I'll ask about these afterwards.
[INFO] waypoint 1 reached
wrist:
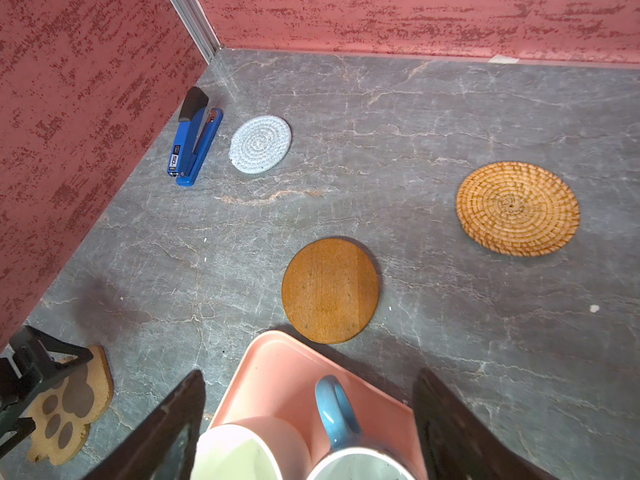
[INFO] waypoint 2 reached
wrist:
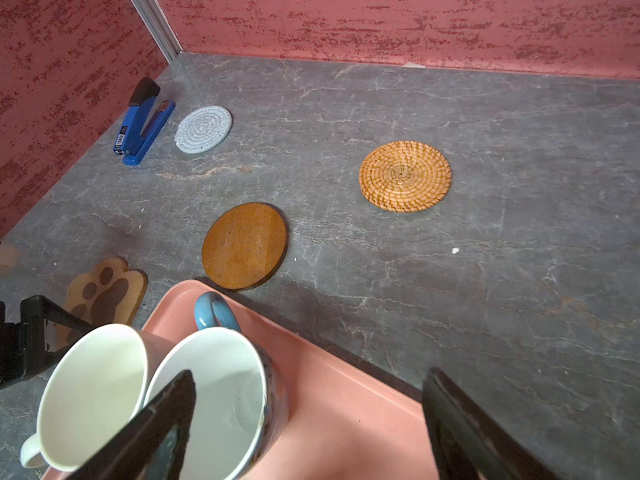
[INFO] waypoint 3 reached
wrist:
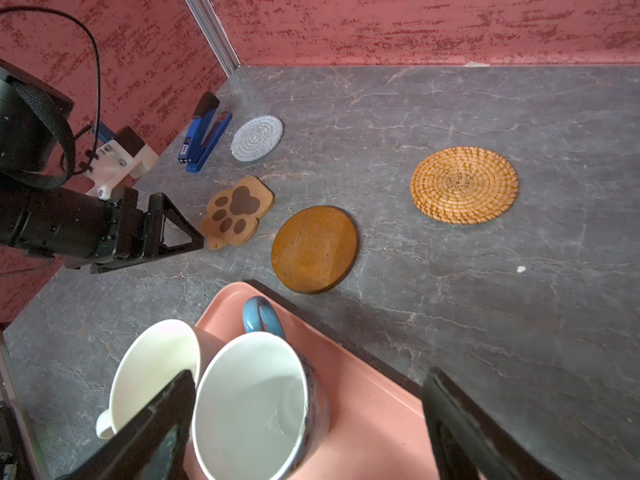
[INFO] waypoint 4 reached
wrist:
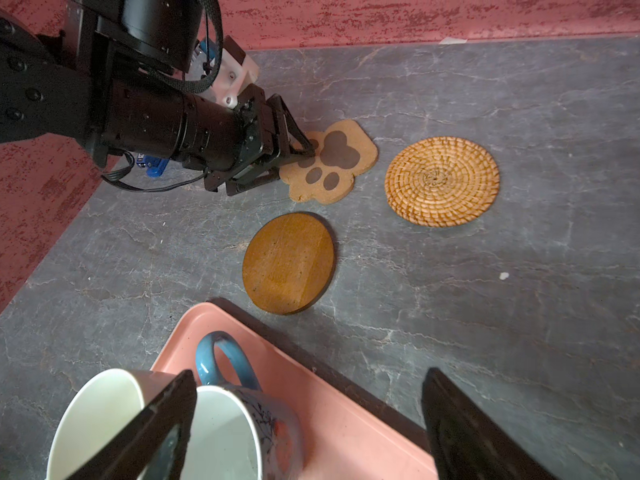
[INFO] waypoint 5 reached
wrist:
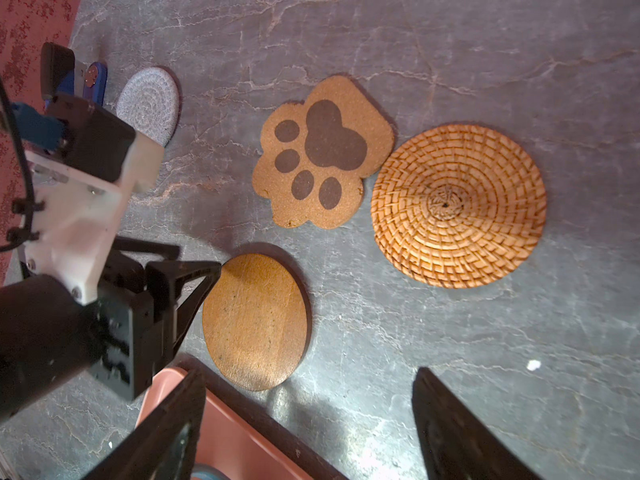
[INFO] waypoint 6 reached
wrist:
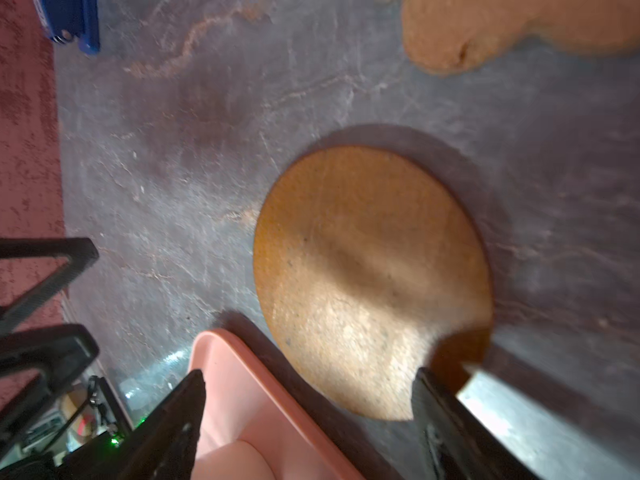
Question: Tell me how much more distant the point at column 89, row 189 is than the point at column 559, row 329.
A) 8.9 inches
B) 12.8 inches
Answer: A

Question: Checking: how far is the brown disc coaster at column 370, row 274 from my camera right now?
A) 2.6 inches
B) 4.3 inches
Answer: B

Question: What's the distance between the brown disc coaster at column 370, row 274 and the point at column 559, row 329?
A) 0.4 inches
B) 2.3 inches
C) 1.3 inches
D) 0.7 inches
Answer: B

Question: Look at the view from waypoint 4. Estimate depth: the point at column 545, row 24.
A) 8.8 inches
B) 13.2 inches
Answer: B

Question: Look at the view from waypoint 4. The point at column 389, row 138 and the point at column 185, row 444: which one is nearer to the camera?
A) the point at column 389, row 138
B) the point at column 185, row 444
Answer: B

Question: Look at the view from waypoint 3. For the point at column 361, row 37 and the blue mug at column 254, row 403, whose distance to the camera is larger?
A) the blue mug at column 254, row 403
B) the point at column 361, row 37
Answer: B

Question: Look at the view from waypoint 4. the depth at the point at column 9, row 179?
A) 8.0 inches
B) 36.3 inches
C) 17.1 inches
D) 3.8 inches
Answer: C

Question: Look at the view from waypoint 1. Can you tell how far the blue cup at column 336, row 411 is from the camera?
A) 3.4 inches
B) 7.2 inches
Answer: B

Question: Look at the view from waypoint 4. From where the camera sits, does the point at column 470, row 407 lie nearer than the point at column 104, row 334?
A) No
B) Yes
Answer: B

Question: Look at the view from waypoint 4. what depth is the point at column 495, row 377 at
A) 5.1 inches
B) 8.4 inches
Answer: B

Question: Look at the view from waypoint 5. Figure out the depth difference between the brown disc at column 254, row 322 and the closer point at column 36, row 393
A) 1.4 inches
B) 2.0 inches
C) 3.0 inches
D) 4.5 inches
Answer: D

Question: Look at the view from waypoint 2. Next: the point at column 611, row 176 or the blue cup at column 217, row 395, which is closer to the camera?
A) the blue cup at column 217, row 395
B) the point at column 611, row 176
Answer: A

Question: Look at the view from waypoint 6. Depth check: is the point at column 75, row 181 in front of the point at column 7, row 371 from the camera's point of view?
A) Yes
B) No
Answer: B

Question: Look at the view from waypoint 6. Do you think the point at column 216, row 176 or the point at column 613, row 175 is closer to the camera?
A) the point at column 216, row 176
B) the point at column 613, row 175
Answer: B

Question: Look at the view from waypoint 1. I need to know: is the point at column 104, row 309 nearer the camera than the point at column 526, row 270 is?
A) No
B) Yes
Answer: A

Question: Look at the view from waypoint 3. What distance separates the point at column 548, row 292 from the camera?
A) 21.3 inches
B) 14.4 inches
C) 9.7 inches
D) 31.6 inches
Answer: C

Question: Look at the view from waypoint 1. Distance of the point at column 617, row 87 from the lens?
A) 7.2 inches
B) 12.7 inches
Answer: B

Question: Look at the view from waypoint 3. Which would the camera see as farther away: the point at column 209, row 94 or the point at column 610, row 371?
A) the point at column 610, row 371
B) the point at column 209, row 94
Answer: B

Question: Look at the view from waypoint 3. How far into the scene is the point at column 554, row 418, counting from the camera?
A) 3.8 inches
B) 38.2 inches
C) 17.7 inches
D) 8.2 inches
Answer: D

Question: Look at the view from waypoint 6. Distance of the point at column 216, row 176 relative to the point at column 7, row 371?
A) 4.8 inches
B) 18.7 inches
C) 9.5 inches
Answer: A

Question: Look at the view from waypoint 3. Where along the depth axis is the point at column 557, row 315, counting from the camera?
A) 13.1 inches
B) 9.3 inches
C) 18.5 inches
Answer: B

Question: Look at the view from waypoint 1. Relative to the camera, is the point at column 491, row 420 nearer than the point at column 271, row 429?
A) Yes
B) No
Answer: B

